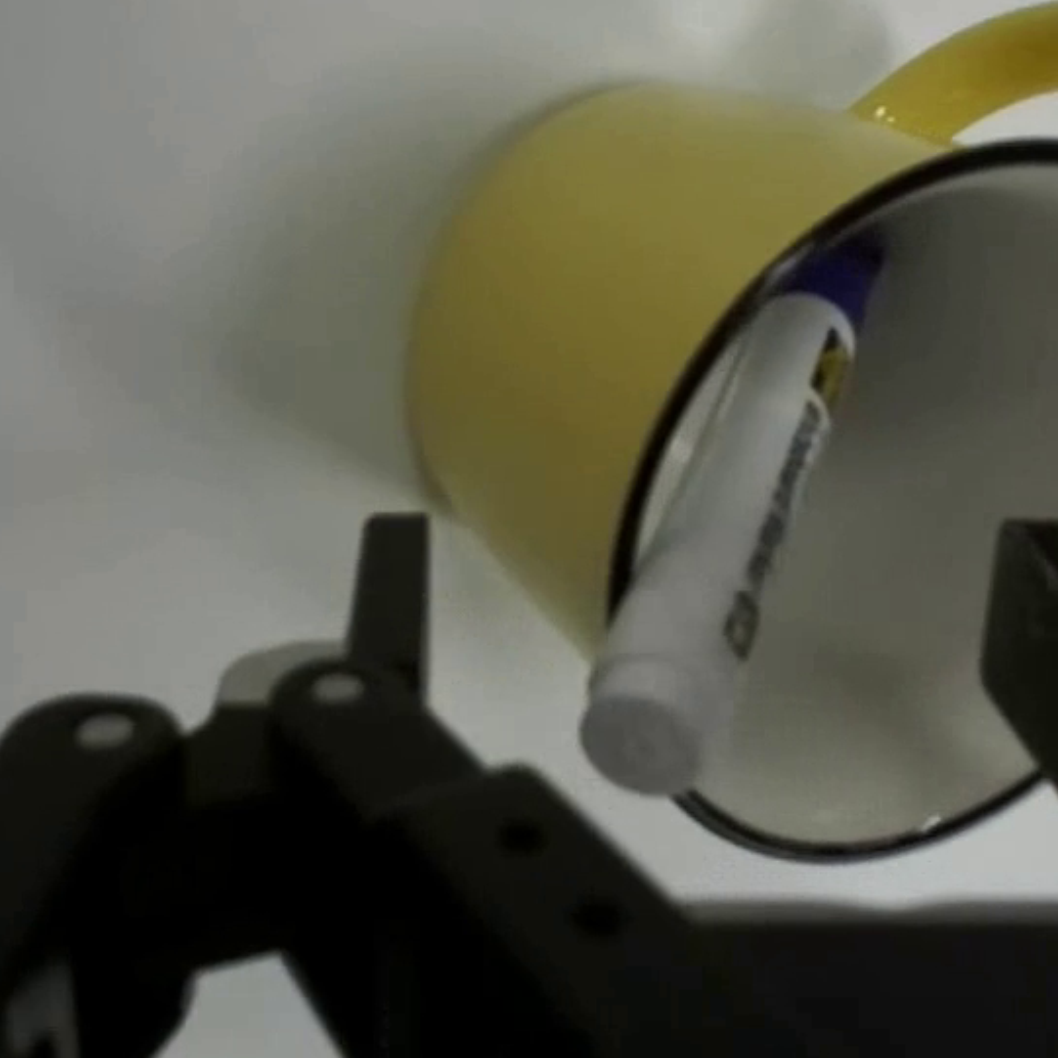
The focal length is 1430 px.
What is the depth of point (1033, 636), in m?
0.155
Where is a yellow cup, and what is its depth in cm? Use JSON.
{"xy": [1055, 372], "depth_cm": 20.7}
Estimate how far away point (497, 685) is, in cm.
26.9
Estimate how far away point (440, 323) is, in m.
0.217
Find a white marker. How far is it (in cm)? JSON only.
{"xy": [691, 617], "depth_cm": 14.5}
